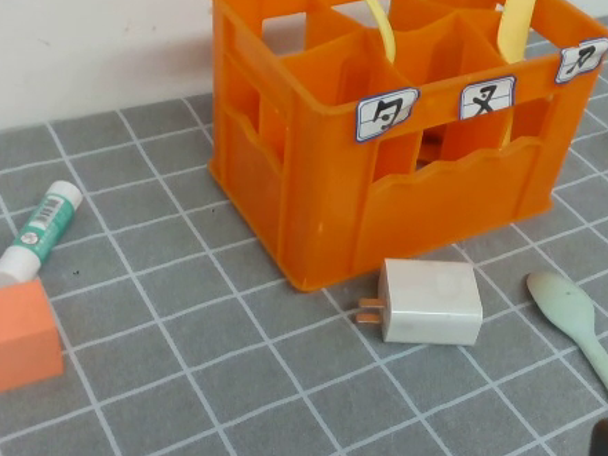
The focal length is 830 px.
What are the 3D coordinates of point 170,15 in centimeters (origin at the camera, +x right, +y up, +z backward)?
(-9.4, 14.9, -60.0)

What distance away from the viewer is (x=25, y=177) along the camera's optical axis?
0.556 metres

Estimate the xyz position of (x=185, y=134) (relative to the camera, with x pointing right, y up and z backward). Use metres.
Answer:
(-0.085, 0.067, -0.607)

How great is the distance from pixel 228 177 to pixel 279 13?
107mm

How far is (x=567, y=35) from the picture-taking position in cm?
51.8

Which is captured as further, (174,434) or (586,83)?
(586,83)

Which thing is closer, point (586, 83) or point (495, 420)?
point (495, 420)

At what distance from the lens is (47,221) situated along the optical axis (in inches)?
19.71

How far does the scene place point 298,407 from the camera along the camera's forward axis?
1.433 feet

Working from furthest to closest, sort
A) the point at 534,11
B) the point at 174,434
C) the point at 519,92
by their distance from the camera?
the point at 534,11, the point at 519,92, the point at 174,434

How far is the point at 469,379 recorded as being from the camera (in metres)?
0.460

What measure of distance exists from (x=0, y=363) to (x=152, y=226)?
0.144 metres

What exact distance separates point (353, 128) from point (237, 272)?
0.128 metres

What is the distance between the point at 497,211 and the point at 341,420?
0.637 ft

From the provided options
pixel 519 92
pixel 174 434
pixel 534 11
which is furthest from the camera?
pixel 534 11

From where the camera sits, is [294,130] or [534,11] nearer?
[294,130]

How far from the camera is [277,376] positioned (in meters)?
0.451

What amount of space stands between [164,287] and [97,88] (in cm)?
19.1

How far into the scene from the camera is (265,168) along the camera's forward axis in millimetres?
489

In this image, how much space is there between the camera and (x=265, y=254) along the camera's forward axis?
0.522m

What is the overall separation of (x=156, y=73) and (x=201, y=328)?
9.22 inches

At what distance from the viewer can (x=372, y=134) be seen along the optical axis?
0.437m

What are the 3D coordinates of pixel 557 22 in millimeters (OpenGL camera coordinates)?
(158, 128, -524)
